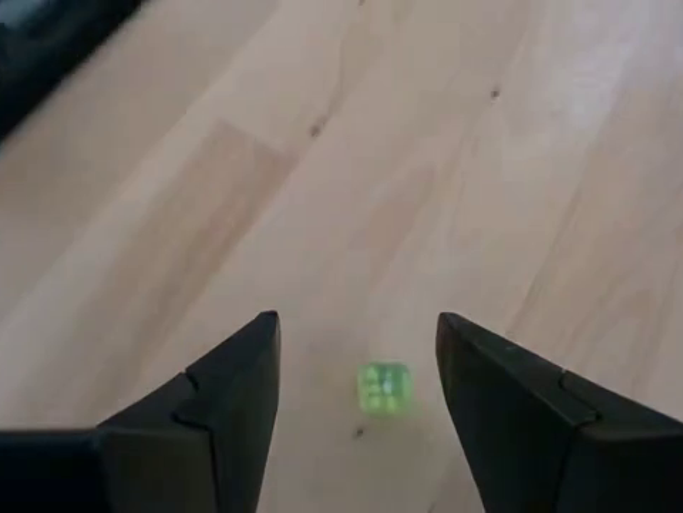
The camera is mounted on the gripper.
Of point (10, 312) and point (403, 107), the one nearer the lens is point (10, 312).
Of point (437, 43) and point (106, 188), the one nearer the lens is point (106, 188).
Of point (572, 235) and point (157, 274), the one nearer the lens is point (157, 274).
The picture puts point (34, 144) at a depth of 16 cm.
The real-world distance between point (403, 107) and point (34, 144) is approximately 14 cm.
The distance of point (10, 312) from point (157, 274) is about 5 cm.
